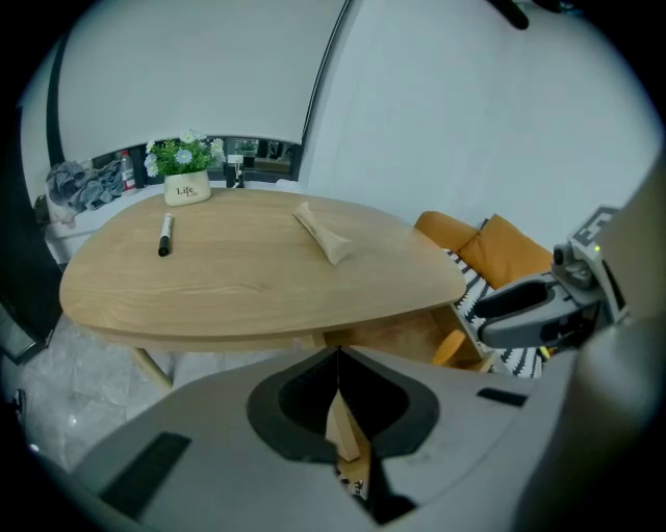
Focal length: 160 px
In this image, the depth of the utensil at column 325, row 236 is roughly 0.264 m.
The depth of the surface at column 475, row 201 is 0.813 m.
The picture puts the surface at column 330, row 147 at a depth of 0.543 m.
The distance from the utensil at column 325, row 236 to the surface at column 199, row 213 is 0.292 m.
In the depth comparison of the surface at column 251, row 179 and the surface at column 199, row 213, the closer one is the surface at column 199, row 213.
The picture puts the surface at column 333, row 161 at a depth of 0.586 m.
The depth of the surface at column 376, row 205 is 0.784 m.
